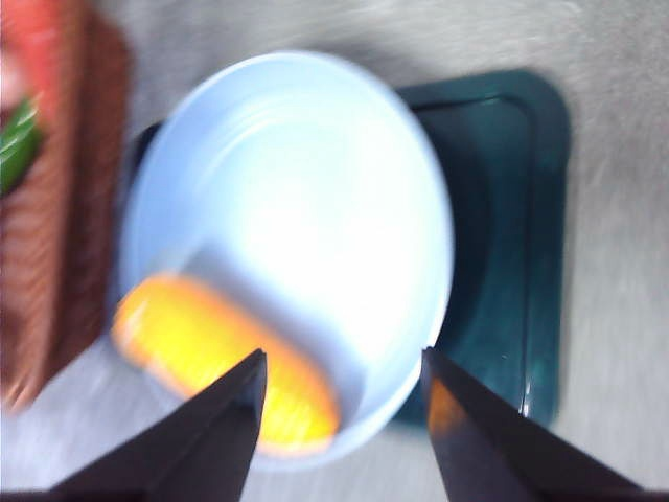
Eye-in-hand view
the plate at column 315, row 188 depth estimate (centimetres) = 24.4
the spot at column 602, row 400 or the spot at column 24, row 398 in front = spot at column 602, row 400
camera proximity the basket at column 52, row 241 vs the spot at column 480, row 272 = spot at column 480, row 272
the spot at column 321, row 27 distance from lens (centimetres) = 25.1
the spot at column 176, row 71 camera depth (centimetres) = 31.0
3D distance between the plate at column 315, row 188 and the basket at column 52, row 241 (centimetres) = 15.9
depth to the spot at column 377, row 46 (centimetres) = 23.4
